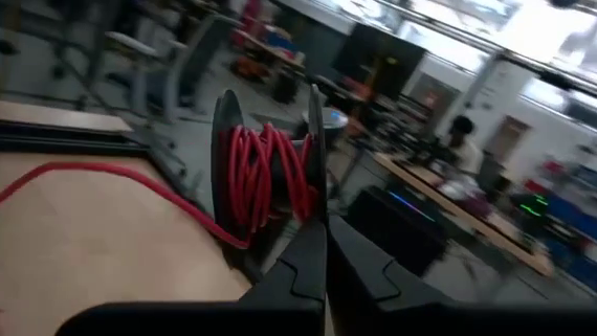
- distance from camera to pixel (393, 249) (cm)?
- It's roughly 207.3 centimetres from the lens.
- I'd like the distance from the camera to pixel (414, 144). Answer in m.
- Roughly 2.732 metres.
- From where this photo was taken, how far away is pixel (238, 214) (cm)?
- Approximately 11.9 centimetres.
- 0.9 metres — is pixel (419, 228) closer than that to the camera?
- No
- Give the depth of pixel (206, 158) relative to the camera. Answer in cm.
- The camera is 296.7 centimetres from pixel (206, 158).
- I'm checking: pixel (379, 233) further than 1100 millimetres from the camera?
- Yes
